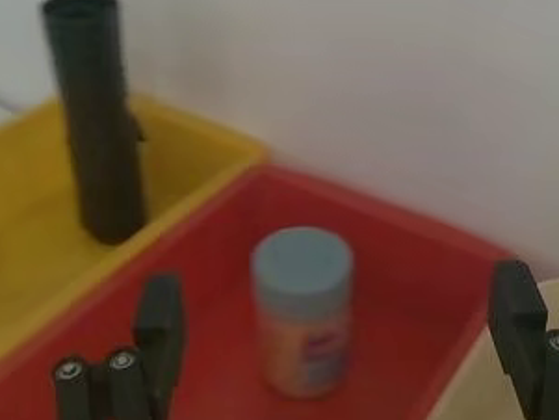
[INFO] d(the spot at pixel (556, 160), the red bin at (413, 320)): 0.130 m
[INFO] the red bin at (413, 320) depth from viewpoint: 0.431 m
[INFO] the spot at pixel (450, 346) depth estimate: 0.416 m
[INFO] the spot at pixel (80, 10) → the spot at pixel (82, 411) length: 0.314 m
[INFO] 3D distance between the spot at pixel (147, 209) and the spot at pixel (450, 346): 0.219 m
[INFO] how much farther the spot at pixel (80, 10) is than the spot at pixel (556, 160): 0.055 m
